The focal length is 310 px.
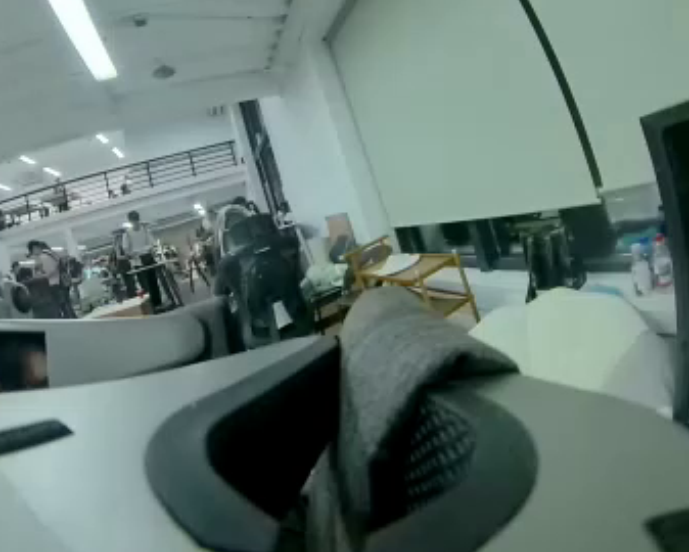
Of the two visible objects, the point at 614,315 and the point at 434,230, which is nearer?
the point at 614,315

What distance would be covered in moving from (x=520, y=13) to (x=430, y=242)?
6.527 feet

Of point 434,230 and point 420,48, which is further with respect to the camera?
point 434,230

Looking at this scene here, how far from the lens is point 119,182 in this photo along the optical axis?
4.228 m

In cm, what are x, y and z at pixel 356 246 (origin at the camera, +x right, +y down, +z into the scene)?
(11.3, -26.9, 286.7)

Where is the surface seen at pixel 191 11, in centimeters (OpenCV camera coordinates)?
(-123.3, -194.3, 165.0)

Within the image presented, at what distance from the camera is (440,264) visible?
4.589 feet

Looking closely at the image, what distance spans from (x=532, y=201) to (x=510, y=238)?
59.2cm

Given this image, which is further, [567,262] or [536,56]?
[567,262]

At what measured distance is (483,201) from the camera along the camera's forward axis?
157.9 centimetres

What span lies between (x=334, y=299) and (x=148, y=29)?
2.708 metres

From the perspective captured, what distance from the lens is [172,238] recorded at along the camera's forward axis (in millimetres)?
4415

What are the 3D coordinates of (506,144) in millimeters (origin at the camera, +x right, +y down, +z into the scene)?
(788, -596, 1285)

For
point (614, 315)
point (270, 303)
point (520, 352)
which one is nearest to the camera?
point (614, 315)

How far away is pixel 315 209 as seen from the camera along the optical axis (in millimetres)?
3554

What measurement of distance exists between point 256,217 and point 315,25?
5.690 ft

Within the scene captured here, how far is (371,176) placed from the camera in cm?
249.6

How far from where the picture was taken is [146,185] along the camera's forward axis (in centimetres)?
432.8

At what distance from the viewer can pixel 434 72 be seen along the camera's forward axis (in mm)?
1434

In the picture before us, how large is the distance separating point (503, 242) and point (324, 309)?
1.543 m

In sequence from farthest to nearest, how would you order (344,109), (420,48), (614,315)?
(344,109) → (420,48) → (614,315)

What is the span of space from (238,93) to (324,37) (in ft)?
4.290

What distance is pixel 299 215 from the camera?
4211mm
